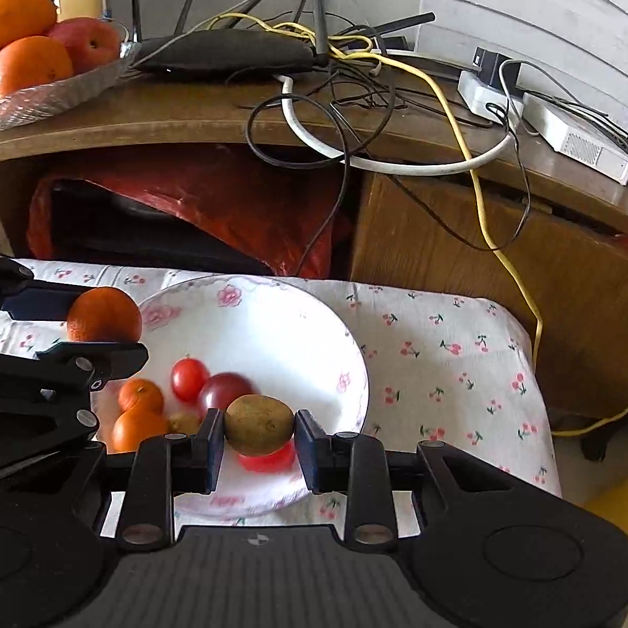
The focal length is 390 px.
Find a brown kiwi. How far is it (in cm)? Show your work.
Location: (257, 422)
Edge pixels: (258, 395), (258, 456)
Span in the image = 456 − 395 = 61 px
Actual span ≈ 2.2 cm
Distance = focal length × actual span ÷ span in the image = 390 × 2.2 ÷ 61 = 14.1 cm
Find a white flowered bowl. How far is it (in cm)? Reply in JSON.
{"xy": [262, 329], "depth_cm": 28.6}
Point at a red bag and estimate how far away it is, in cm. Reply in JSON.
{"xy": [262, 209], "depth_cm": 39.7}
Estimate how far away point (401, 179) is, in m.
0.253
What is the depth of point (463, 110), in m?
0.320
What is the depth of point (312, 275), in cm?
41.0
